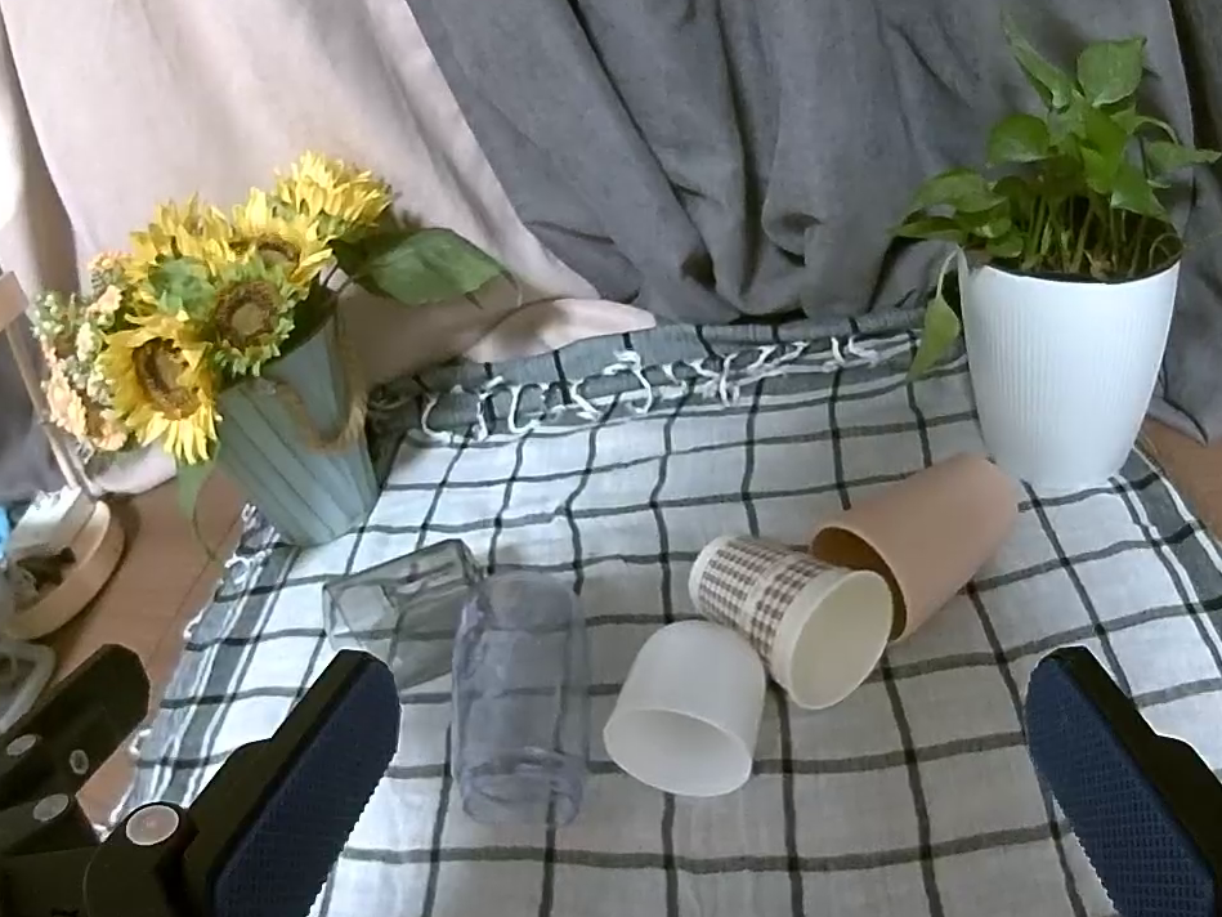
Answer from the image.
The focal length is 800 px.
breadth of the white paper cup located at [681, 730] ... 2.5 in.
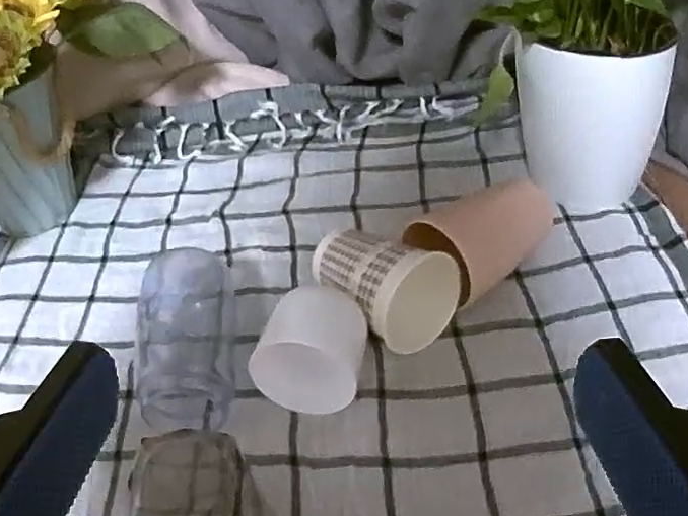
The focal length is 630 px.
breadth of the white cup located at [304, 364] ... 2.5 in.
